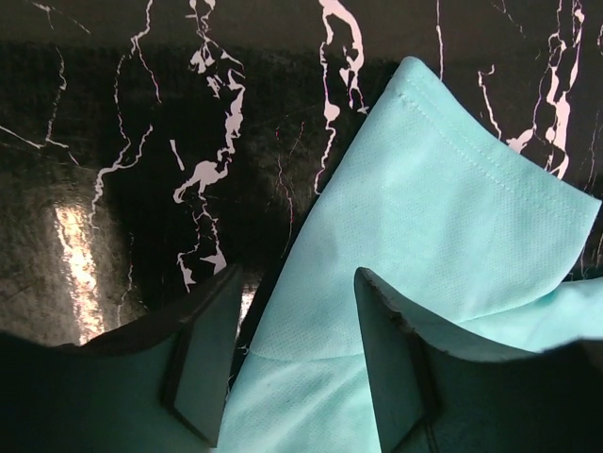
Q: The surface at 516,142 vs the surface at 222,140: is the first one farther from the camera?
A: yes
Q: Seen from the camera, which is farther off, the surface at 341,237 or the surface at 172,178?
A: Farther: the surface at 341,237
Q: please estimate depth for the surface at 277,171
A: 14.8 centimetres.
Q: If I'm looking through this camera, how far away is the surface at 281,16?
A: I'd say 13.4 centimetres.
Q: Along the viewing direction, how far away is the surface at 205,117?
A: I'd say 13.3 centimetres.
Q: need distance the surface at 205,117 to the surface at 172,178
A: Roughly 2.5 centimetres in a straight line.
